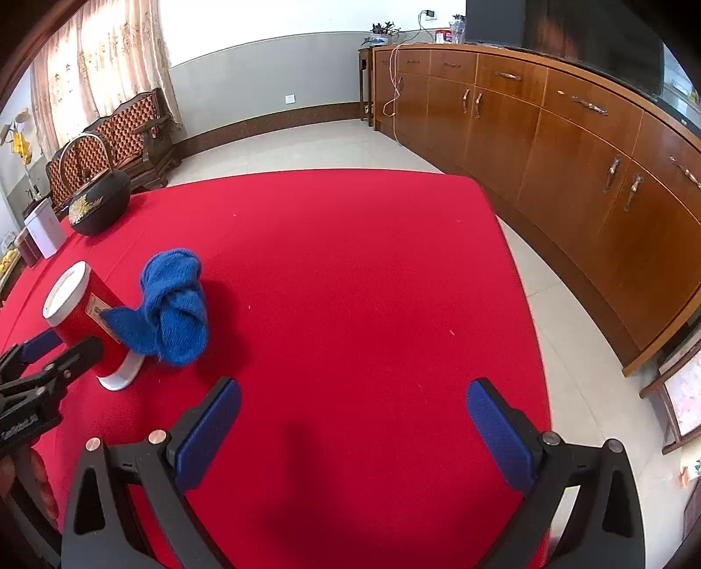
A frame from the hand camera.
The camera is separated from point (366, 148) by 163.8 centimetres.
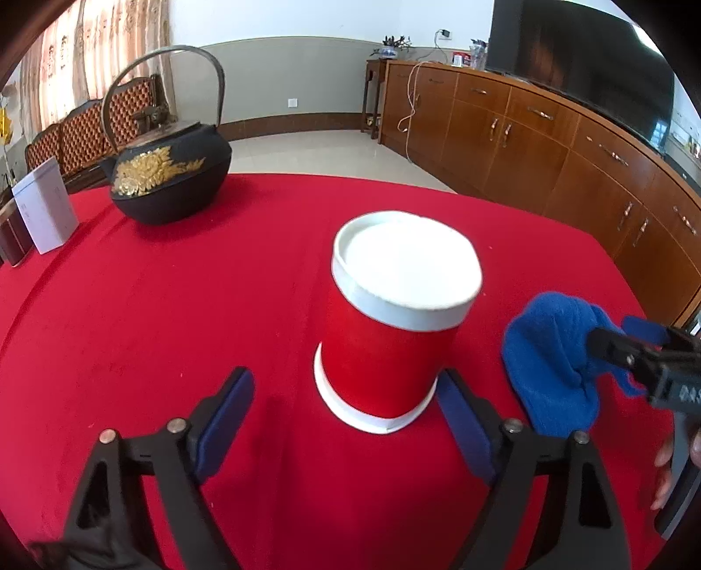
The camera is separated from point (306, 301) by 17.4 centimetres.
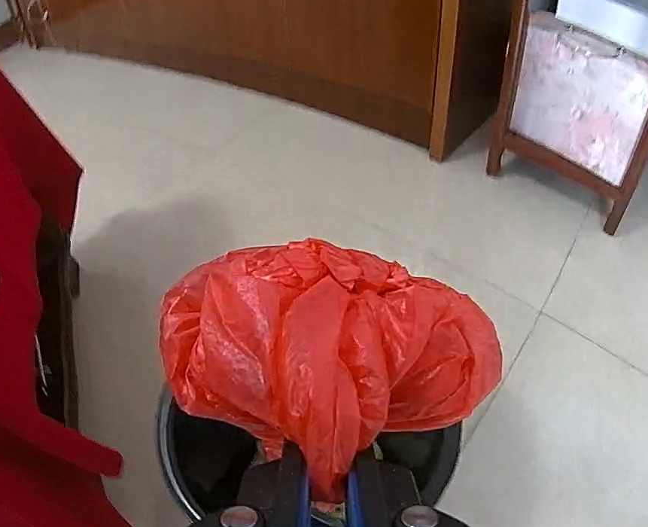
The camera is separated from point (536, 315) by 68.6 centimetres.
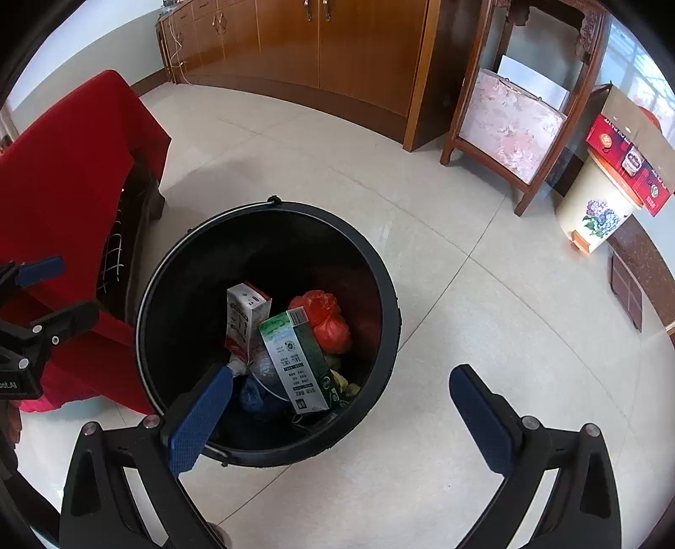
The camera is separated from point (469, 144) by 60.3 centimetres.
